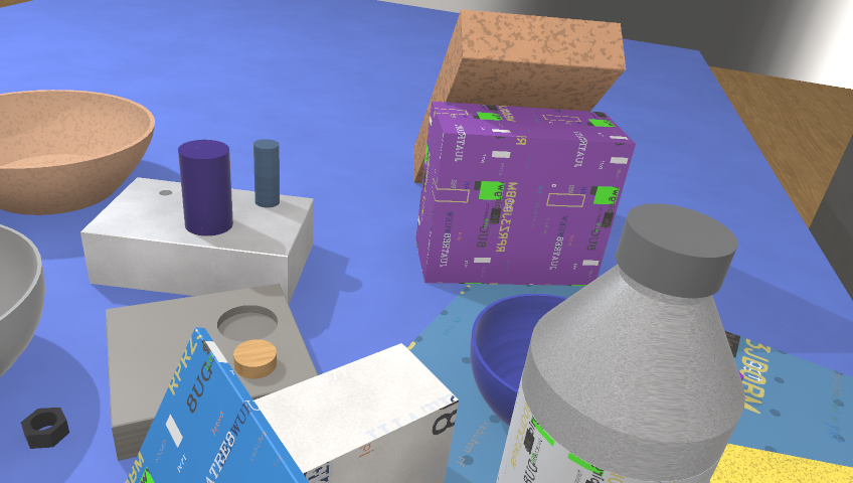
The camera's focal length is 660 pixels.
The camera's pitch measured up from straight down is 60 deg.
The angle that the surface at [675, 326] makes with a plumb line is 32 deg.
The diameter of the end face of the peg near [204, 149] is 0.028 m.
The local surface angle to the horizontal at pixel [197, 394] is 63 deg.
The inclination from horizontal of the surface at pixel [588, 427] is 90 deg.
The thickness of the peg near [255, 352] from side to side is 0.020 m.
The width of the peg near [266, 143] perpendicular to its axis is 0.016 m.
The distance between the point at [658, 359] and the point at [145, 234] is 0.303 m.
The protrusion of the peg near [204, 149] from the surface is 0.049 m.
